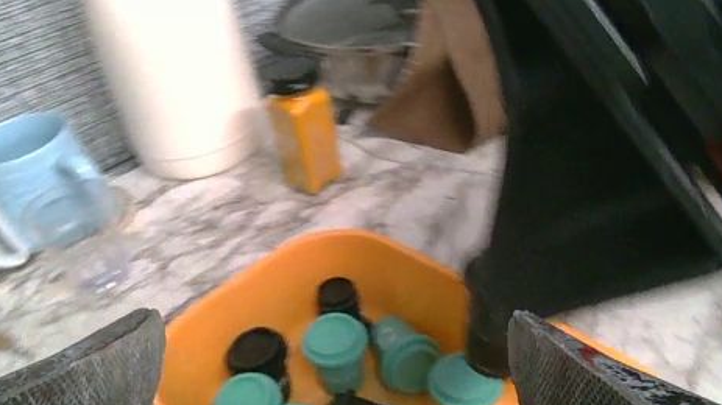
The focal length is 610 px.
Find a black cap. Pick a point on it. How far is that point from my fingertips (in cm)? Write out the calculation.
Where the fingertips would meet: at (313, 323), depth ≈ 15.0 cm
Black cap: at (289, 75), depth ≈ 47.0 cm
Ahead = object depth − fingertip depth = 47.0 − 15.0 = 32.0 cm
Right of the fingertips ≈ -3.2 cm
Down from the fingertips ≈ -15.2 cm
Distance = √(ahead² + right² + down²) = √(32.0² + (-3.2)² + (-15.2)²) = 35.6 cm
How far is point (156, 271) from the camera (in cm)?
48.0
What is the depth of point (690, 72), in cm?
13.1
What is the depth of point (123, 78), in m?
0.53
